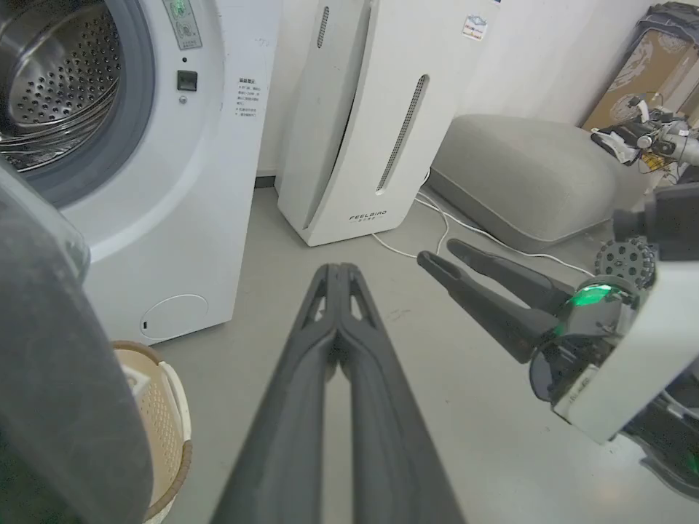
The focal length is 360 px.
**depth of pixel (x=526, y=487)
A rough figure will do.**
26 inches

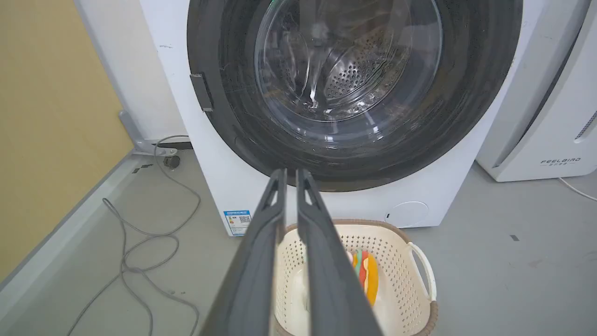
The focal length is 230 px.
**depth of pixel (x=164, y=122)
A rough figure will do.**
40 inches

